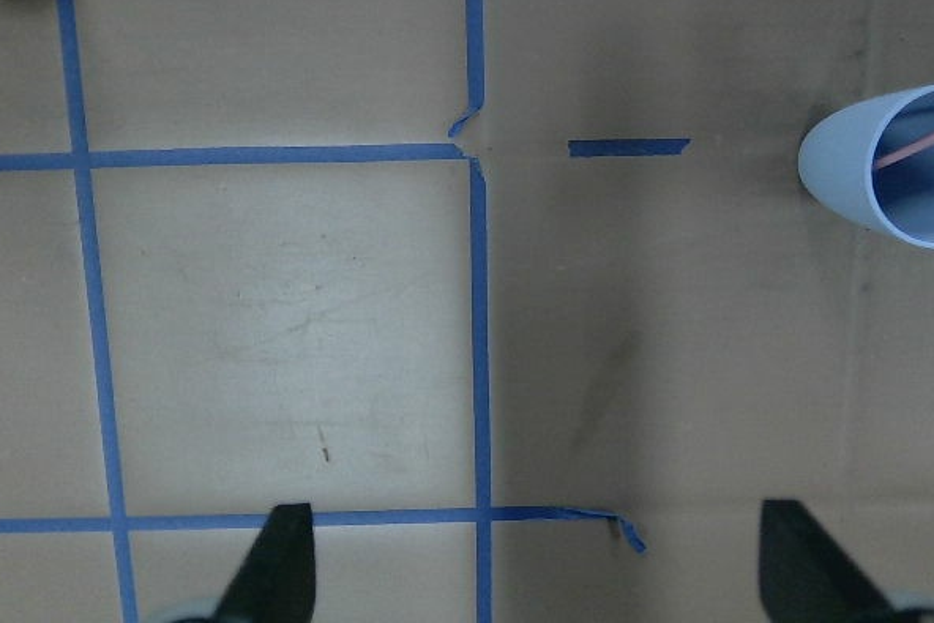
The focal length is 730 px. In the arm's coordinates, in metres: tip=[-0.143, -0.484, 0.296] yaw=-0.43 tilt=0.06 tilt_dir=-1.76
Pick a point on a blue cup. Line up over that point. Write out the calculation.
Blue cup: pixel (923, 201)
Where the gripper would land: (497, 262)
Error right in the picture ≈ 0.237 m
Error up in the picture ≈ 0.043 m
Picture right, in the arm's axes = (cos(yaw), sin(yaw)) = (cos(-0.43), sin(-0.43)) = (0.909, -0.417)
Picture up, in the arm's axes = (-sin(yaw), cos(yaw)) = (0.417, 0.909)
Move = error right * picture right + error up * picture up = 0.237 * (0.909, -0.417) + 0.043 * (0.417, 0.909) = (0.233, -0.060) m
New position = tip + move = (-0.143, -0.484) + (0.233, -0.060) = (0.090, -0.544) m
Distance to move = sqrt(0.233^2 + (-0.060)^2) = 0.241 m
Lined up to begin with (within 0.02 m)? 0.241 >= 0.02, so no
